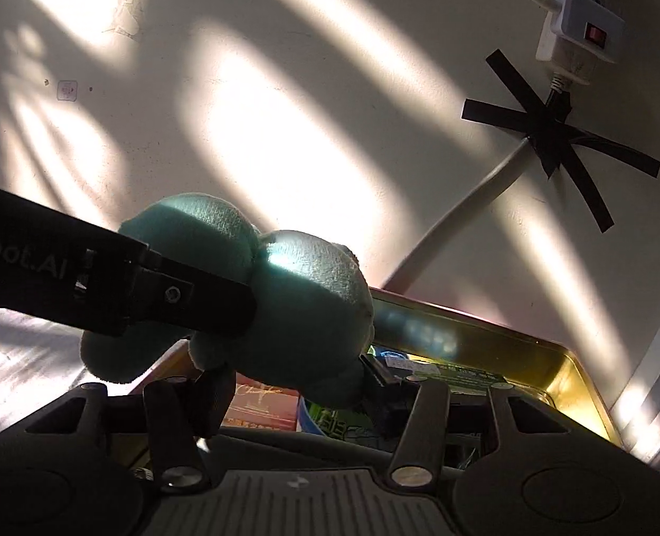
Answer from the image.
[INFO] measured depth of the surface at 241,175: 35.7 cm.
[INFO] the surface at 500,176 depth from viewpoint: 32.8 cm.
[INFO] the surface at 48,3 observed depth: 29.1 cm.
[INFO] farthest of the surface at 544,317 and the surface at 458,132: The surface at 544,317.
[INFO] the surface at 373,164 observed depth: 34.0 cm.
